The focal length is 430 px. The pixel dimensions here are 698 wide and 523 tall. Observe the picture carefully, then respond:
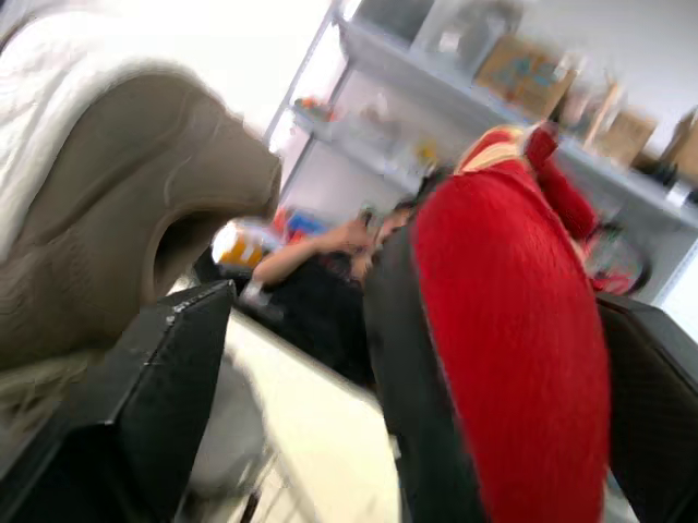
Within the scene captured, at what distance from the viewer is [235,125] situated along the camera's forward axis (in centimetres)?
18.6

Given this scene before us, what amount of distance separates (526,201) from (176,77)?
0.17 m

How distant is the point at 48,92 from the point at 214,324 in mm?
131

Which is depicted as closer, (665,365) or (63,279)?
(665,365)

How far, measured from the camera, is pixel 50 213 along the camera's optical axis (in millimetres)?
160

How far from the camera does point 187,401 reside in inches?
2.94

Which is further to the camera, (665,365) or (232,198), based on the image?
(232,198)

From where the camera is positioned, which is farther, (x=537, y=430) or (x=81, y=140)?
(x=81, y=140)

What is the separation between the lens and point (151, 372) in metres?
0.06

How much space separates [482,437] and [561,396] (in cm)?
1.4

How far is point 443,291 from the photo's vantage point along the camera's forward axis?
0.240ft

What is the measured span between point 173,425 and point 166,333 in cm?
1.5

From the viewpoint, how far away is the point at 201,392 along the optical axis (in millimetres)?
81

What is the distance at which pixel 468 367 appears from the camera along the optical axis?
0.217ft

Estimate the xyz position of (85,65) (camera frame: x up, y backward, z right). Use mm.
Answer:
(76, -167, -105)

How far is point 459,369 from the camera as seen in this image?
0.07 m

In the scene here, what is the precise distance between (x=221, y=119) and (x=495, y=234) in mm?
148

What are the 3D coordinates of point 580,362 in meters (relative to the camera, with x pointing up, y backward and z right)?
(-0.017, -0.069, 0.037)

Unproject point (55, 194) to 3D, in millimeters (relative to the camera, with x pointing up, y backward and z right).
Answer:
(24, -160, -112)

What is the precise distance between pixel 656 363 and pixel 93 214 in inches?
7.00

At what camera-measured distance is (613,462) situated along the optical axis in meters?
0.07
